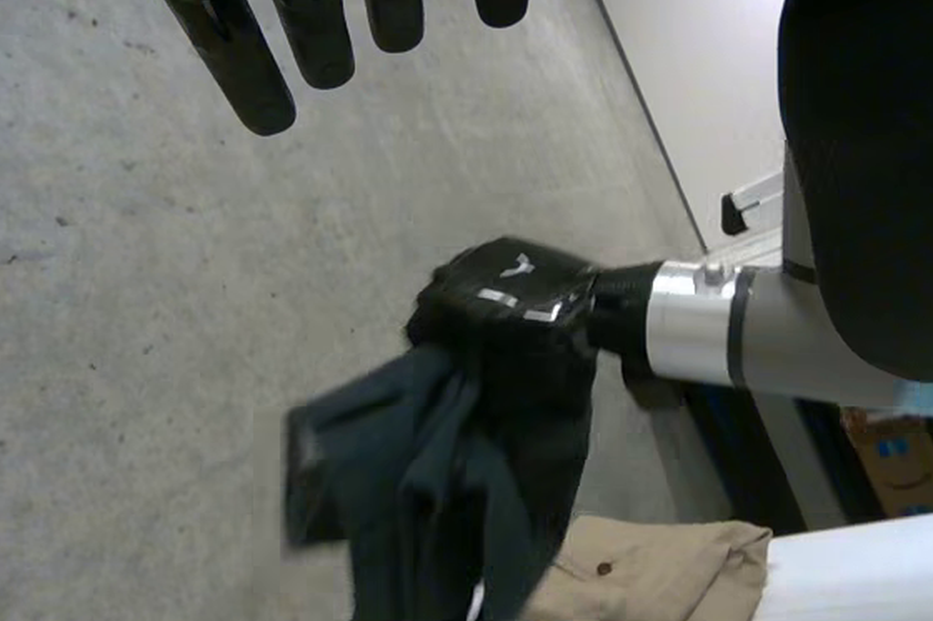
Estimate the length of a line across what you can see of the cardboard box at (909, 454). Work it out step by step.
Physical span ≈ 17.0 cm
Edge pixels: (867, 473), (932, 444)
Span in pixels = √((932 − 867)² + (473 − 444)²) = 71 px
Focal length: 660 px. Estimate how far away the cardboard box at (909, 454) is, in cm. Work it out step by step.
Depth = focal length × physical span / span in pixels = 660 × 17.0 / 71 = 158.0 cm
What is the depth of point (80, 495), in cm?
58.6
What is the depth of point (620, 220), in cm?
201.5
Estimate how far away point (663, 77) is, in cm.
252.1
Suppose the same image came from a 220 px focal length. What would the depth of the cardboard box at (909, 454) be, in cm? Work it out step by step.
Depth = focal length × physical span / span in pixels = 220 × 17.0 / 71 = 52.7 cm
